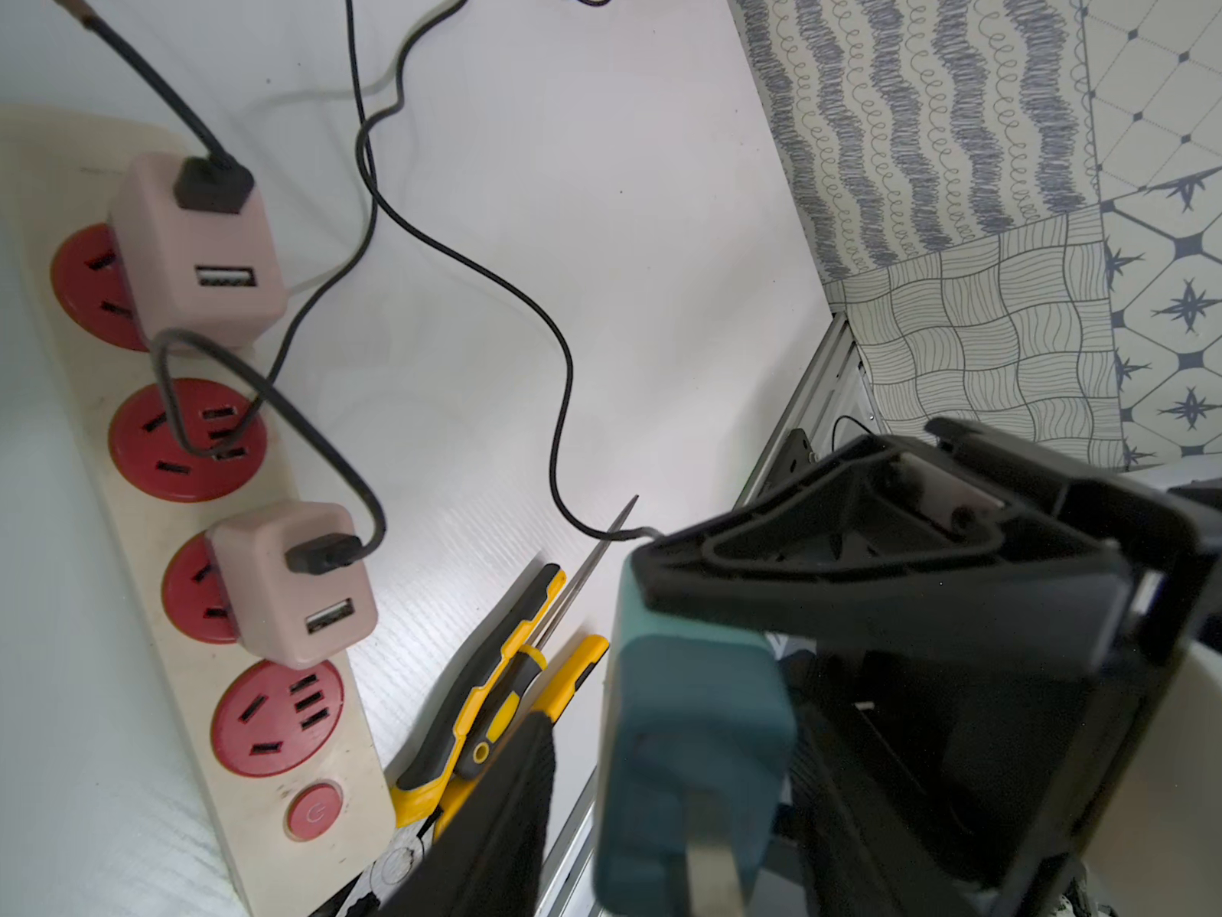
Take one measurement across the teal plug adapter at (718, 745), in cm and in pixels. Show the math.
Actual span ≈ 2.8 cm
Opposite edges: (601, 736), (792, 752)
Span in pixels = √((792 - 601)² + (752 - 736)²) = 192 px
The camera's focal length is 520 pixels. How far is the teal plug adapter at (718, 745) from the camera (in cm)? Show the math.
Distance = focal length × actual span / span in pixels = 520 × 2.8 / 192 = 7.6 cm
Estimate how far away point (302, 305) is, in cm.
20.8
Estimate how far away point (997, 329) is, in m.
0.562
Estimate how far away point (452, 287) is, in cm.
25.6
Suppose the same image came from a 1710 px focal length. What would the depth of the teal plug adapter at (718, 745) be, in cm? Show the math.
Distance = focal length × actual span / span in pixels = 1710 × 2.8 / 192 = 24.9 cm
